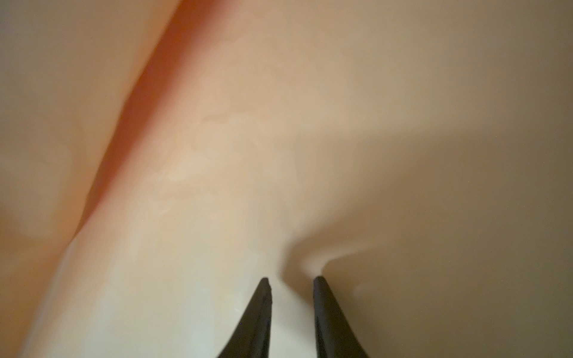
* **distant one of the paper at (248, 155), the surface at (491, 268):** The paper at (248, 155)
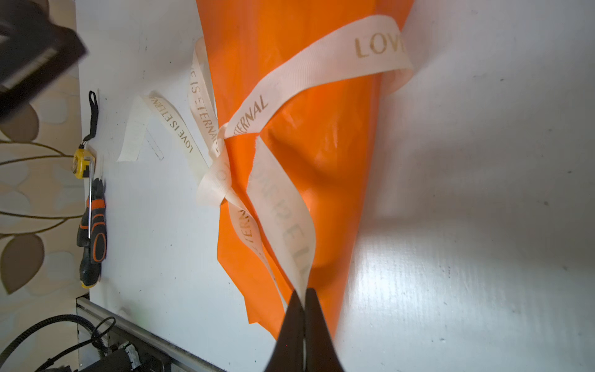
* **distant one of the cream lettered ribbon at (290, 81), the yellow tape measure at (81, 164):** The yellow tape measure
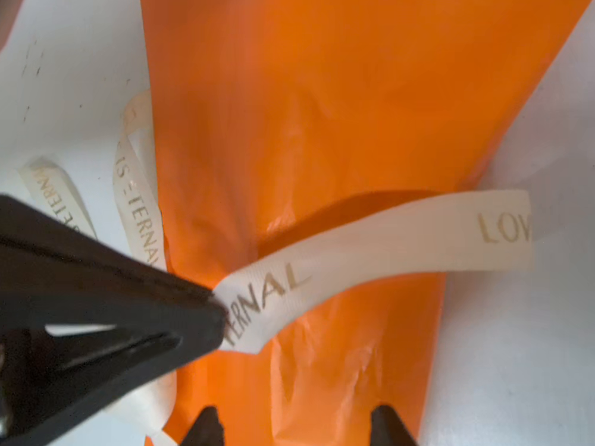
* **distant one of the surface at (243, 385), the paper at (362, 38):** The surface at (243, 385)
